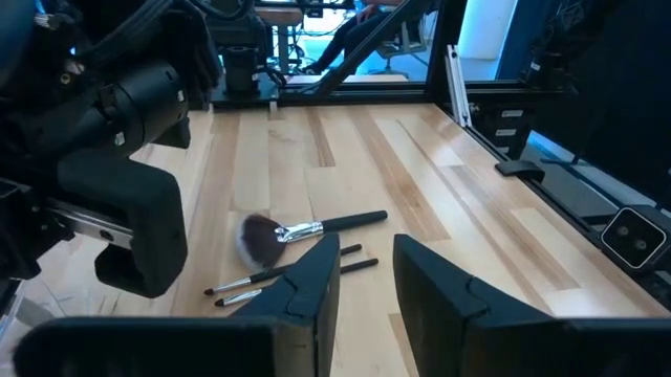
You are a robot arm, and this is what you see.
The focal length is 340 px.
> Along the approach axis only, how far from the fingertips to the fan-shaped brush at x=304, y=230? Reply in plain English.
Looking down the gripper's axis, the fingertips are behind the fan-shaped brush at x=304, y=230 by 20.8 centimetres.
> Checking alignment with the fan-shaped brush at x=304, y=230: does the arm go left or right? Reply in plain English.
The side of the gripper that the fan-shaped brush at x=304, y=230 is on is the left.
